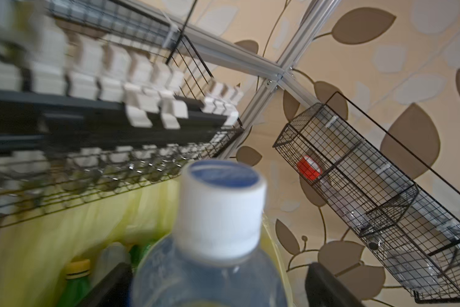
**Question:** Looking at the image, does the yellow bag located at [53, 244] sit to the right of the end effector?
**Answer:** no

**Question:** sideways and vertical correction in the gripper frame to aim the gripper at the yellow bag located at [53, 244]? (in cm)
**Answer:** left: 18.7 cm, down: 10.0 cm

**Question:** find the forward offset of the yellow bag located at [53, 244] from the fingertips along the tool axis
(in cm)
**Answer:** 10.8 cm

